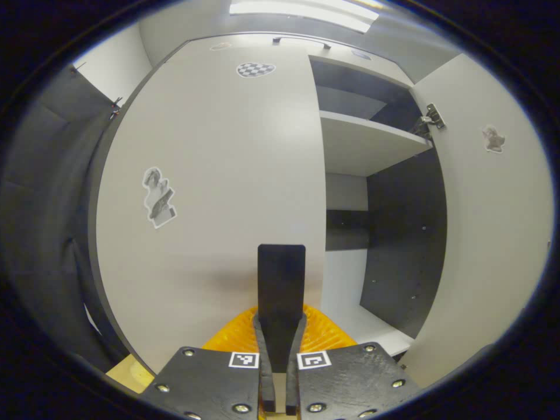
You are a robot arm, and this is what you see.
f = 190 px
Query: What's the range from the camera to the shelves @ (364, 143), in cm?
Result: 30.6 cm.
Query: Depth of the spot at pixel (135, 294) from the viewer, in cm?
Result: 13.9 cm.
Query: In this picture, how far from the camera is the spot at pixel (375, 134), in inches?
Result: 10.4 in.
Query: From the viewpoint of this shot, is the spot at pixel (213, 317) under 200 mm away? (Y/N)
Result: Y.
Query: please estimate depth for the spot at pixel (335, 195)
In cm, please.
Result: 51.1 cm.
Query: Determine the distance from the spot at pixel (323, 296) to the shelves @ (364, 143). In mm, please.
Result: 475 mm.
